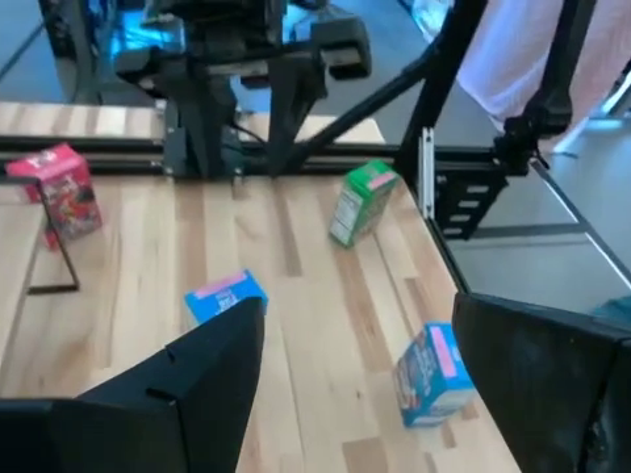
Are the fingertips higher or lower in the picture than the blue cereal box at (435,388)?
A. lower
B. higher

B.

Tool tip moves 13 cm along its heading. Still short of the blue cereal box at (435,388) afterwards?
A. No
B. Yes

B.

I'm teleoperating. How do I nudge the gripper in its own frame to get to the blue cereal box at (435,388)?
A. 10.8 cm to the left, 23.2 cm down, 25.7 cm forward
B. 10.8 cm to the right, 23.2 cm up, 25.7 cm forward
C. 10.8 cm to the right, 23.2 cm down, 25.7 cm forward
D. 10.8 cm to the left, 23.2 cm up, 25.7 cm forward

C.

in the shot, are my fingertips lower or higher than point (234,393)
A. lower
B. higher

B.

